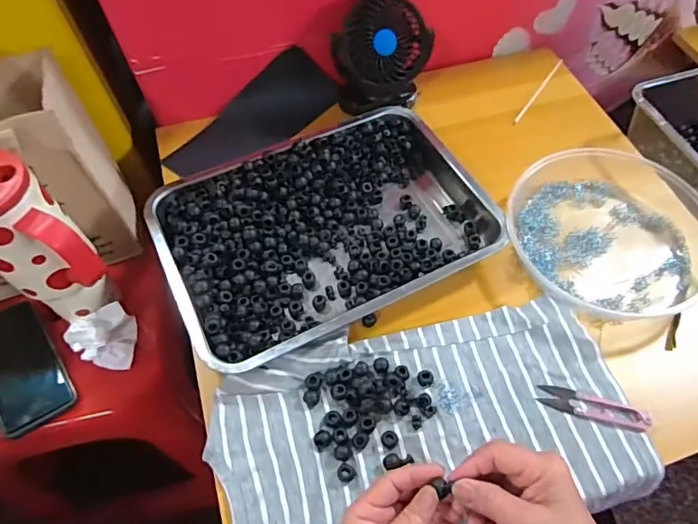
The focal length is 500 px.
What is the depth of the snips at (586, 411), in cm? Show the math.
Edges: (537, 392), (650, 426)
Real size ≈ 11.3 cm
Size in pixels = sqrt((650 - 537)^2 + (426 - 392)^2) = 118 px
Distance from the camera = focal length * real size / size in pixels = 500 * 11.3 / 118 = 47.9 cm
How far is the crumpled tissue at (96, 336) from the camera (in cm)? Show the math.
Edges: (63, 335), (137, 335)
Real size ≈ 8.6 cm
Size in pixels = 137 - 63 = 74 px
Distance from the camera = focal length * real size / size in pixels = 500 * 8.6 / 74 = 58.1 cm
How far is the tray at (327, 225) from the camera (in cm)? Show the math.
Edges: (175, 306), (478, 184)
Real size ≈ 36.7 cm
Size in pixels = sqrt((478 - 175)^2 + (306 - 184)^2) = 327 px
Distance from the camera = focal length * real size / size in pixels = 500 * 36.7 / 327 = 56.1 cm
